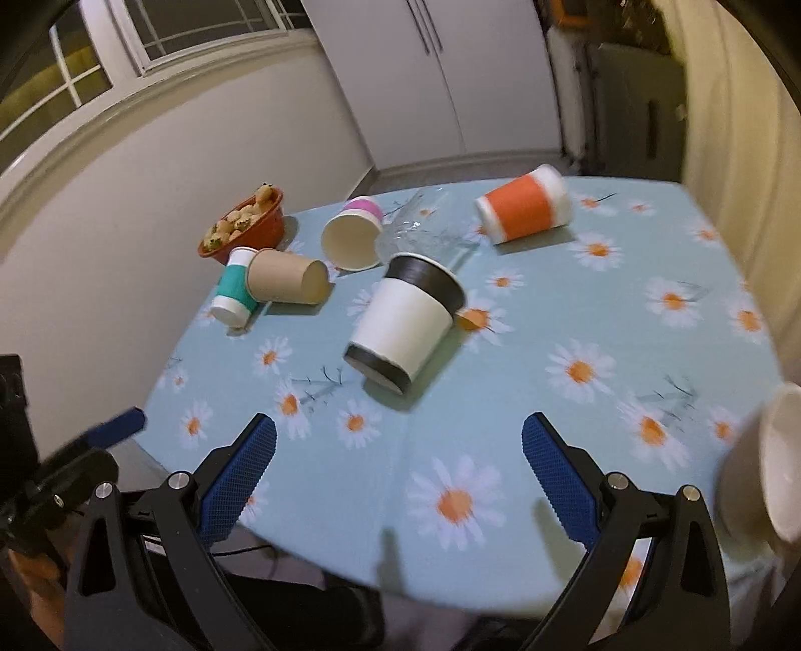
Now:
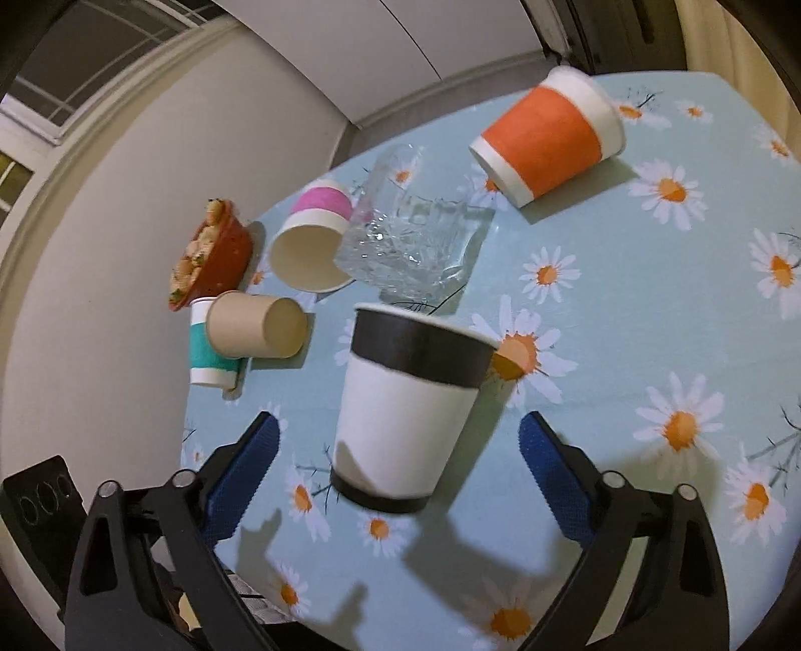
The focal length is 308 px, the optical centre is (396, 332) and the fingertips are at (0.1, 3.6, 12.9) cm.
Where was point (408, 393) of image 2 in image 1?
[418, 300]
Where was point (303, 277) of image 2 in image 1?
[338, 254]
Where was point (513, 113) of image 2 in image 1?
[505, 187]
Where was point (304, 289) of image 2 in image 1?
[335, 263]
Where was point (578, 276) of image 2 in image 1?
[523, 285]
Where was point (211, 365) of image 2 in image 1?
[237, 298]
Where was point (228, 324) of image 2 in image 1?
[269, 268]
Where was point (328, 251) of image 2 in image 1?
[364, 241]
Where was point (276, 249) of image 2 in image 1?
[328, 227]
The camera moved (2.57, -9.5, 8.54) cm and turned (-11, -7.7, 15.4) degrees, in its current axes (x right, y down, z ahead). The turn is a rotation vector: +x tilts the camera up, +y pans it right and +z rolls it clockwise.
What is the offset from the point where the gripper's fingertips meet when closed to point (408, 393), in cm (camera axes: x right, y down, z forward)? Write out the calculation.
In image 1: (418, 300)
Lens distortion: small
Corrected for the turn = (418, 300) rotated by (11, 7.7, -15.4) degrees = (444, 227)
Shift in y = 227 - 393 = -166 px
Pixels from centre = 227 - 332 = -105 px
Depth = (focal length * move down - pixels from centre * move ahead) / shift = (308 * (-9.5) - (-105) * 8.54) / (-166) = (-2926 - (-896.7)) / (-166) = -2029.3 / (-166) = 12.2 cm
Right of the camera = (x - centre x) * depth / focal length = (408 - 396) * 12.2 / 308 = 0.5 cm
Down from the camera = (y - centre y) * depth / focal length = (393 - 332) * 12.2 / 308 = 2.4 cm
Offset = (right, down, depth) - fingertips = (0.5, 2.4, 12.2) - (0.1, 3.6, 12.9) = (0.4, -1.2, -0.7) cm
Would the fingertips close on that exact spot? maybe
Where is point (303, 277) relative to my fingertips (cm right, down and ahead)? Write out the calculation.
In image 1: (338, 254)
Lens distortion: small
Corrected for the turn = (338, 254) rotated by (11, 7.7, -15.4) degrees = (350, 204)
Shift in y = 204 - 277 = -73 px
Pixels from centre = 204 - 332 = -128 px
Depth = (focal length * move down - pixels from centre * move ahead) / shift = (308 * (-9.5) - (-128) * 8.54) / (-73) = (-2926 - (-1093.12)) / (-73) = -1832.88 / (-73) = 25.1 cm
Right of the camera ~ -8.0 cm
Down from the camera ~ -4.7 cm
Offset = (right, down, depth) - fingertips = (-8.0, -4.7, 25.1) - (0.1, 3.6, 12.9) = (-8.1, -8.3, 12.2) cm
Would the fingertips close on that exact spot? no
